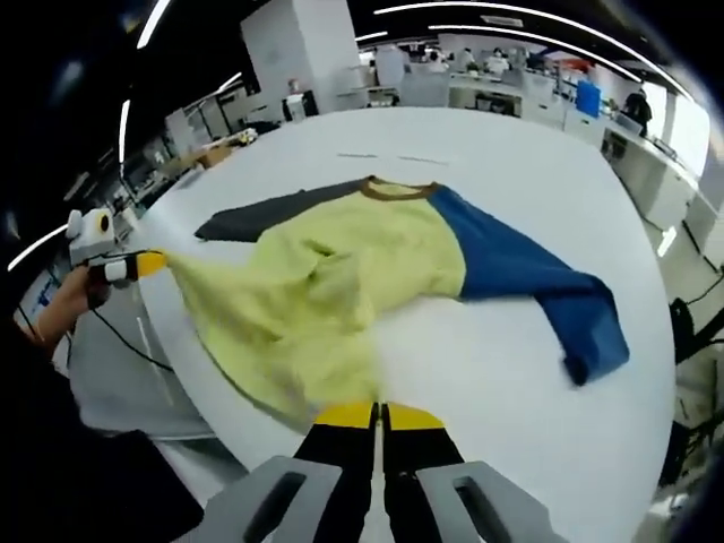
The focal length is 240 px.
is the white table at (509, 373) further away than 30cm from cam No.
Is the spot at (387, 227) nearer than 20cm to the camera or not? No.
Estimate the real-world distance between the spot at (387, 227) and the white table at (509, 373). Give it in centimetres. About 22.9cm.
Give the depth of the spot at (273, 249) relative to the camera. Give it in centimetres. Roughly 32.8cm.
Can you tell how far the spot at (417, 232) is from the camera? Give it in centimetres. Depth: 29.5cm.
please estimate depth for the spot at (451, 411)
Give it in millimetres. That's 171mm.
